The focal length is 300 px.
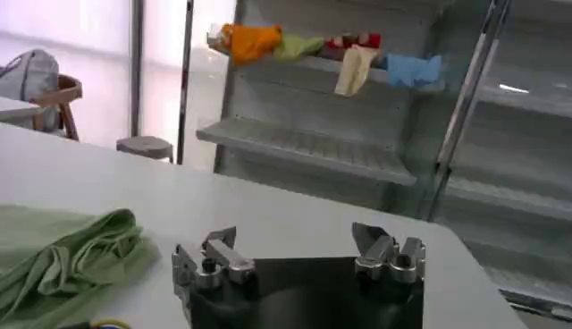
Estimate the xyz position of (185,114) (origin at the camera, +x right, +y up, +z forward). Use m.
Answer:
(-0.391, 0.207, 1.109)

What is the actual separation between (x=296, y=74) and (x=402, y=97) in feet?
1.69

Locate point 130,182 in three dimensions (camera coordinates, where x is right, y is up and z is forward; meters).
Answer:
(-0.300, -0.024, 0.556)

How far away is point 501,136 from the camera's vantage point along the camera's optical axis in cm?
133.5

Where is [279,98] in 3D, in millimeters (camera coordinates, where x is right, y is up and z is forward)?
(-52, 357, 1486)

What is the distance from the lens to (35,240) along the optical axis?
1.193 feet

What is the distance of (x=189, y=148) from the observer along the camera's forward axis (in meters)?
1.42

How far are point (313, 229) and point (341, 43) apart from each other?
79.1 centimetres

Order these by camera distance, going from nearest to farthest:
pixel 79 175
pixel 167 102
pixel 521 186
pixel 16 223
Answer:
pixel 16 223 < pixel 79 175 < pixel 521 186 < pixel 167 102

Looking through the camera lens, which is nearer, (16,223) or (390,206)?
(16,223)

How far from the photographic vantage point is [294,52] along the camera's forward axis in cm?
103.8

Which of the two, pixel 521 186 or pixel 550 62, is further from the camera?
pixel 521 186

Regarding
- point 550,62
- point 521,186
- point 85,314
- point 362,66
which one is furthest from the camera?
point 521,186

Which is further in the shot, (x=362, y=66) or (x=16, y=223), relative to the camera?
(x=362, y=66)

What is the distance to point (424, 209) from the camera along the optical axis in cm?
106.2

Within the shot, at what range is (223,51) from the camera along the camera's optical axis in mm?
1112

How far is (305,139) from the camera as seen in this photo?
138.6 centimetres

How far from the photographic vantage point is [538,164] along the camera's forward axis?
1.38m

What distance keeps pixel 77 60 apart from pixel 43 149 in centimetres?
164.8

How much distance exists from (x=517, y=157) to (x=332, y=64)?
3.320 ft

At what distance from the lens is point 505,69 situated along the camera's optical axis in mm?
1252

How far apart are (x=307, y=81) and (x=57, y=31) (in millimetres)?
1658

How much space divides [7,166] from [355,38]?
40.24 inches
